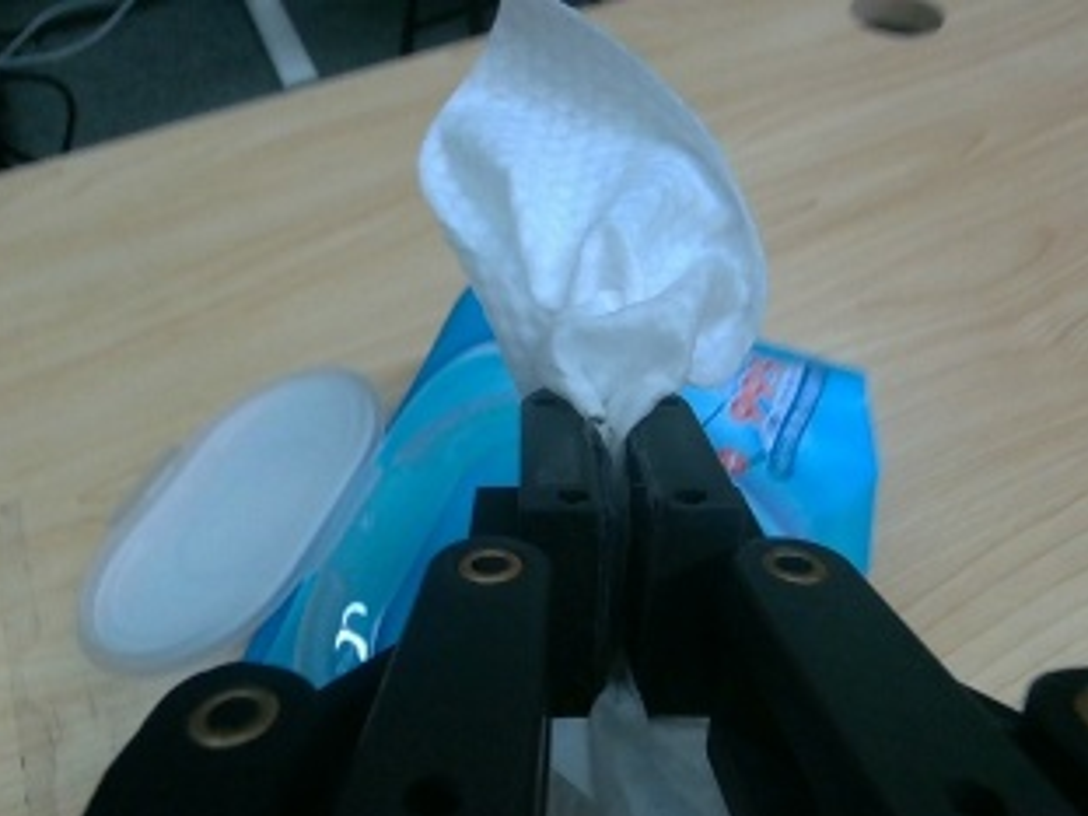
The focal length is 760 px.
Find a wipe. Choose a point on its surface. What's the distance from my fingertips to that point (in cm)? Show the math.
Where the fingertips would meet: pixel (593, 471), depth ≈ 11.4 cm
Wipe: pixel (575, 183), depth ≈ 11.8 cm
Ahead = object depth - fingertip depth = 11.8 - 11.4 = 0.4 cm
Right of the fingertips ≈ -0.2 cm
Down from the fingertips ≈ -4.4 cm
Straight-line distance = √(ahead² + right² + down²) = √(0.4² + (-0.2)² + (-4.4)²) = 4.4 cm
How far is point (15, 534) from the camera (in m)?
0.24
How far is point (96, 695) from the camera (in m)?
0.21
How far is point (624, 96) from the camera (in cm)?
11.7
